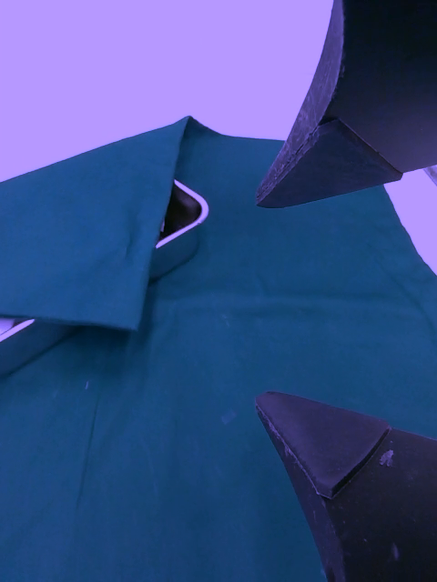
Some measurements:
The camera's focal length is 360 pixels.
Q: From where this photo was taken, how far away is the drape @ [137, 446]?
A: Somewhere near 22.4cm.
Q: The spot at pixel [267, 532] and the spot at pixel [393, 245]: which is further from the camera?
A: The spot at pixel [393, 245].
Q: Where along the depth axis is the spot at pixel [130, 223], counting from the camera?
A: Depth: 29.3cm.
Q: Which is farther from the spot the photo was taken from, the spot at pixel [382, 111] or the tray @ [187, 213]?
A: That's the tray @ [187, 213].
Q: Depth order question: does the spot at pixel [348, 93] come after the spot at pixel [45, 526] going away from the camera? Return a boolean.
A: false
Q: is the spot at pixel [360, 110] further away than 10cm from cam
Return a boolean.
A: false
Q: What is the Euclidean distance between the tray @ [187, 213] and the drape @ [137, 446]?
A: Somewhere around 19.9cm.
